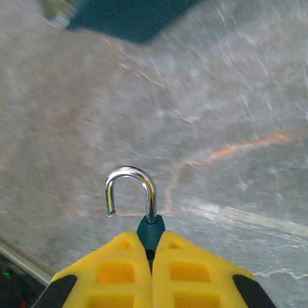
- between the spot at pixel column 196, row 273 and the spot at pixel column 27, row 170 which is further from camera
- The spot at pixel column 27, row 170
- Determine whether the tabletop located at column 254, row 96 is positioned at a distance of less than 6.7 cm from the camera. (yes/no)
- No
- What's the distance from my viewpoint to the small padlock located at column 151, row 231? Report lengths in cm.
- 9.0 cm
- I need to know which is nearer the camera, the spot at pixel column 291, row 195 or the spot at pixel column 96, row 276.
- The spot at pixel column 96, row 276
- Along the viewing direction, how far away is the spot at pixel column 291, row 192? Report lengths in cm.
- 14.7 cm
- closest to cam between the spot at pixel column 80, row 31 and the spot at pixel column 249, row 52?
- The spot at pixel column 249, row 52
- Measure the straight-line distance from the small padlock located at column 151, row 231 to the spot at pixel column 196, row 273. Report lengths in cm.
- 2.3 cm
